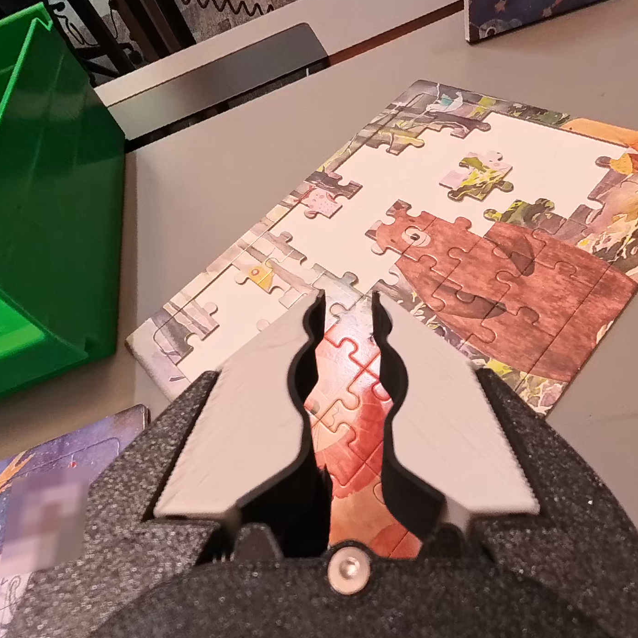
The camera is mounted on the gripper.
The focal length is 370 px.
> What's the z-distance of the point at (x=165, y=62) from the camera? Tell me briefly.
Looks like 47.3 cm.
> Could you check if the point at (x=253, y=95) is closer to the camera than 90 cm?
Yes
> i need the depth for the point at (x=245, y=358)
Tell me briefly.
About 10.1 cm.
